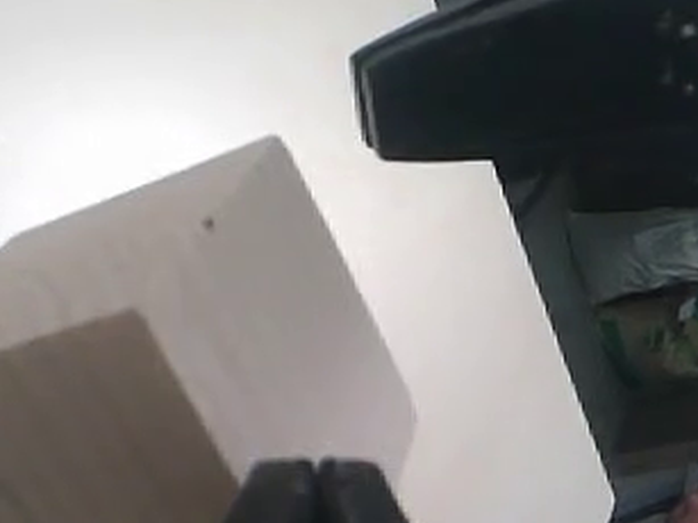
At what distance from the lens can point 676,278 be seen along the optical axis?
2862 millimetres

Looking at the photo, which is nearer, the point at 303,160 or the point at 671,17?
the point at 671,17

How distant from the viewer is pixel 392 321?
620 mm

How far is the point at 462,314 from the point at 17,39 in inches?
15.17

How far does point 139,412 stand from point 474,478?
1.814 feet

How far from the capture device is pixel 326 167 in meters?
0.597

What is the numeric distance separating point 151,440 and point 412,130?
107 millimetres

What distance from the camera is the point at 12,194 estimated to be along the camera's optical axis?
1.243 feet

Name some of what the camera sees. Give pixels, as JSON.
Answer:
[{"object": "top cube", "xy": [23, 501]}]

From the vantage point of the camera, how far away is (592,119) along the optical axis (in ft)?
0.720

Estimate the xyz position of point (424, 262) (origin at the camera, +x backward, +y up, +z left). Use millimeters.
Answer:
(-682, -1, -46)

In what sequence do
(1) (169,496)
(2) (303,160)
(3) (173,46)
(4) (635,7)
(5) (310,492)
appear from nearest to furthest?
(5) (310,492) → (1) (169,496) → (4) (635,7) → (3) (173,46) → (2) (303,160)

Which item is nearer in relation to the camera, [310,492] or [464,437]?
[310,492]

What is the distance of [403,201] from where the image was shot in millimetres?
679

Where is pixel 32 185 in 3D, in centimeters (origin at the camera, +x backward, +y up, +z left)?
(-38.9, 2.7, 11.1)

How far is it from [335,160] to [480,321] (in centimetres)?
18.6

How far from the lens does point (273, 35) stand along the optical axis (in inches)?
23.00

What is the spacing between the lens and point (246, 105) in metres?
0.538
